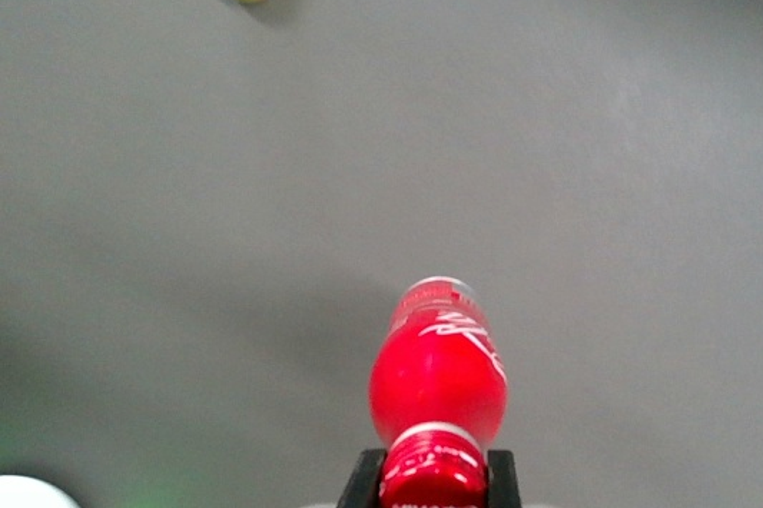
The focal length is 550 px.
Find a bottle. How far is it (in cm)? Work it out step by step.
Location: (437, 382)
Endpoints: (372, 418), (501, 418)
Apparent size = 501 - 372 = 129 px
True size ≈ 4.1 cm
Depth = focal length * true size / apparent size = 550 * 4.1 / 129 = 17.5 cm
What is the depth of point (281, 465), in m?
0.57
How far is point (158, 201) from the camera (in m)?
0.51
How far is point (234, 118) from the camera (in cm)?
49.0
